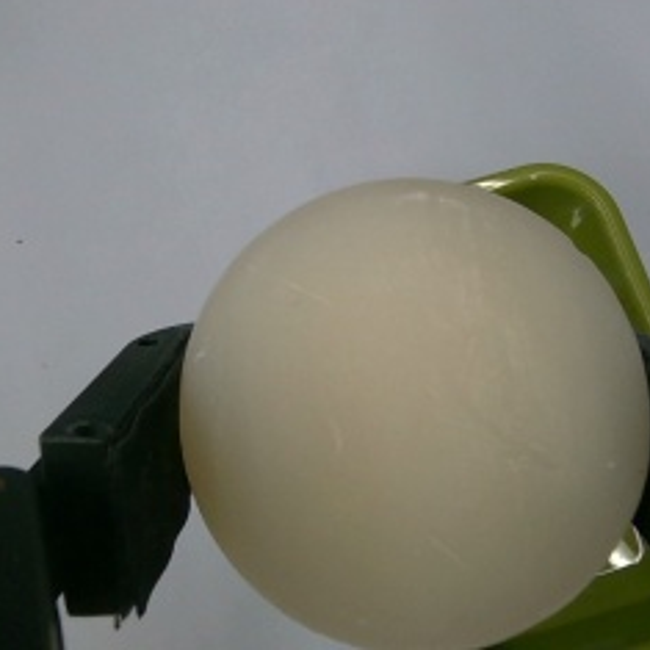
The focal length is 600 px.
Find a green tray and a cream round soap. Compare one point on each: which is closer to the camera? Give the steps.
Green tray: pixel (632, 612), depth ≈ 15.3 cm
Cream round soap: pixel (416, 399), depth ≈ 7.1 cm
Comparison: 7.1 < 15.3
Closer: cream round soap
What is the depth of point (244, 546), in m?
0.076
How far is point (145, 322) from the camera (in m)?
0.200
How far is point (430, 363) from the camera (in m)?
0.072
